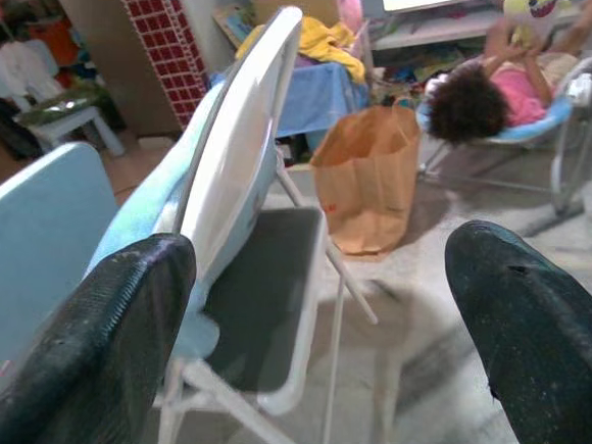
(1) Estimate the distance that separates pixel (90, 294) and pixel (20, 200).
A) 101cm
B) 60cm
C) 36cm
Solution: B
(2) How far is pixel (481, 75) from pixel (292, 395)?
A) 38cm
B) 26cm
C) 56cm
D) 83cm
Solution: D
(3) Find the depth of pixel (292, 395).
A) 31cm
B) 50cm
Solution: B
(4) Report the depth value at pixel (407, 387).
A) 128cm
B) 86cm
C) 191cm
D) 285cm
Solution: B
(5) Tell me which of pixel (90, 294) and pixel (70, 151) is more distant from the lens.
A) pixel (90, 294)
B) pixel (70, 151)
Solution: B
(6) Judge whether pixel (20, 200) lies more than 30cm away from the camera.
A) No
B) Yes
Solution: B
(7) Which one's further back, pixel (481, 75) or pixel (323, 59)?
A) pixel (481, 75)
B) pixel (323, 59)
Solution: B
